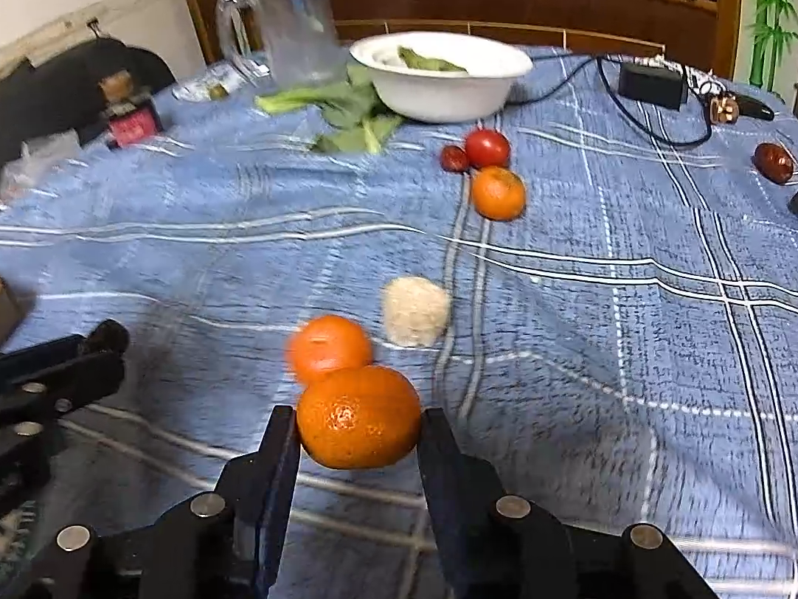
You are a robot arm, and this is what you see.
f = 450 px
### What does the pale rough ball measure across (centimetres)?
Approx. 2.9 cm

### Can you measure the wooden sideboard at (509, 7) to the white bowl at (428, 97) (centimetres)?
Approx. 60.8 cm

